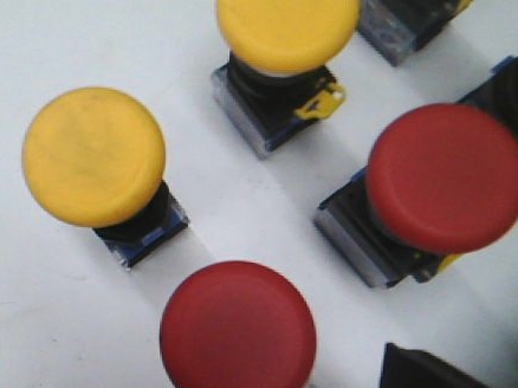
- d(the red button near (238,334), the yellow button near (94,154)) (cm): 5.9
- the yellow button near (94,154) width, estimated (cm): 3.7
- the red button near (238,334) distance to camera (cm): 14.0
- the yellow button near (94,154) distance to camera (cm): 14.9
